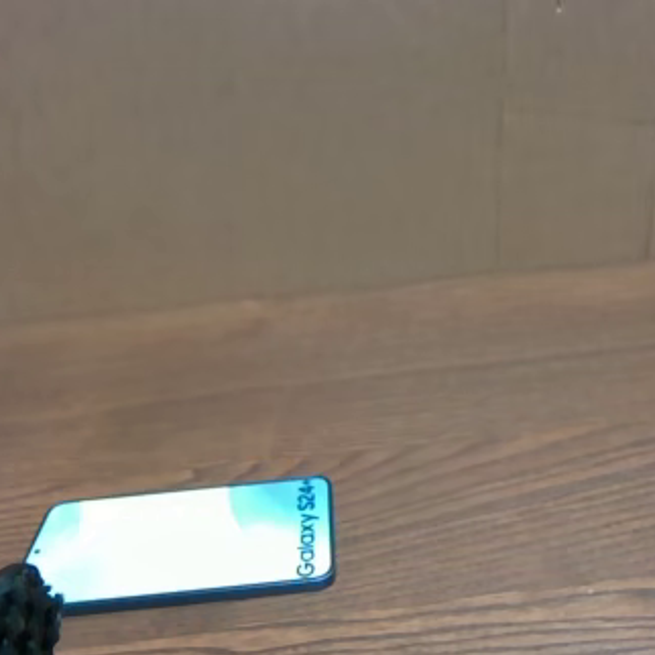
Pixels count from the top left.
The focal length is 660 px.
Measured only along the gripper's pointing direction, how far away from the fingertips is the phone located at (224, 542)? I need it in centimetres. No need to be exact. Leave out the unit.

19

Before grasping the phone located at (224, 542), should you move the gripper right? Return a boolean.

false

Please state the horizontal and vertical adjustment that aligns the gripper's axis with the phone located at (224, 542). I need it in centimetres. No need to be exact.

left 8 / down 16

